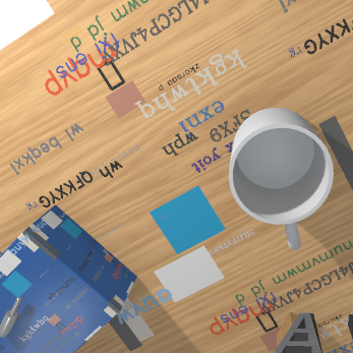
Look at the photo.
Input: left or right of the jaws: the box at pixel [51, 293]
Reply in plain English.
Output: For alignment with the box at pixel [51, 293], the direction of travel is left.
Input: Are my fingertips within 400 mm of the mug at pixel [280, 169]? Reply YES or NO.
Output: YES
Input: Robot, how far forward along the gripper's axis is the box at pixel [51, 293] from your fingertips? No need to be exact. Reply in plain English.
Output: In the pointing direction, the distance still to close between the jaws and the box at pixel [51, 293] is 8 in.
